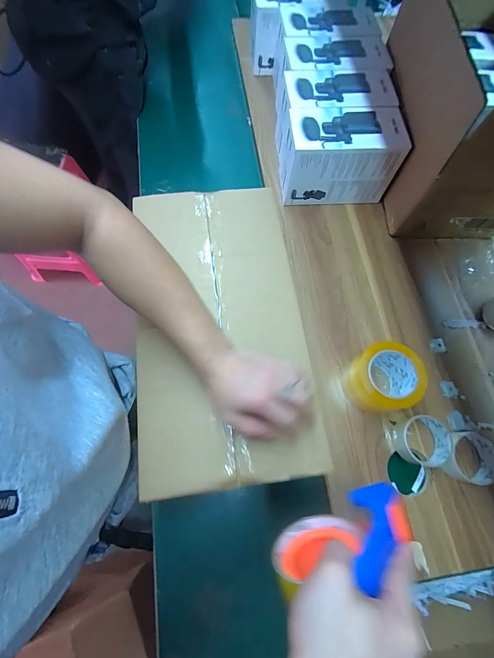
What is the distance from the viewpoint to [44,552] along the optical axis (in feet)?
0.777

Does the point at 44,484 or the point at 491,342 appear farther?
the point at 491,342

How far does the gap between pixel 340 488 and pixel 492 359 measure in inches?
16.04

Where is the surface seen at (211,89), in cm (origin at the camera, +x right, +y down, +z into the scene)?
(-13.2, -88.3, 110.8)

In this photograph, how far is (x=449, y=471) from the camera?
1.674 ft

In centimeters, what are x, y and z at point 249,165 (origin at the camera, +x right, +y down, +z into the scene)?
(0.9, -63.2, 116.6)

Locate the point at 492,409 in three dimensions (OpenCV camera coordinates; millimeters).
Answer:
(471, 154, 576)

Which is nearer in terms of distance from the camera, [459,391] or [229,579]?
[229,579]

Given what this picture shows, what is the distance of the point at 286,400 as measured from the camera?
35.1cm

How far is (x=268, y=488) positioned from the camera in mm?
531

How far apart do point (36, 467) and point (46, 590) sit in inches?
4.59

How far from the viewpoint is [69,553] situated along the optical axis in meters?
0.252

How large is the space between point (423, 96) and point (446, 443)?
38.50 inches

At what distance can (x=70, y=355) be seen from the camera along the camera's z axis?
35.8cm

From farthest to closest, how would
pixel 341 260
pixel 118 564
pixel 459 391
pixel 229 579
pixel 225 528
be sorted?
pixel 118 564, pixel 341 260, pixel 459 391, pixel 225 528, pixel 229 579

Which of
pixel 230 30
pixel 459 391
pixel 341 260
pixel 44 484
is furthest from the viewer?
pixel 230 30

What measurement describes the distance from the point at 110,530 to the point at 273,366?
34.0cm

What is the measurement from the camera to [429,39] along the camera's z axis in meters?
0.744

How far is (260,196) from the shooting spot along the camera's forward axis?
512 millimetres

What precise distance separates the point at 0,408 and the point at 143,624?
721 millimetres

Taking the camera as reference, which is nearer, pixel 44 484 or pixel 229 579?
pixel 44 484

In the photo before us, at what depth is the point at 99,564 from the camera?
0.821 metres

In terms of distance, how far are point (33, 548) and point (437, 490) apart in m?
0.604
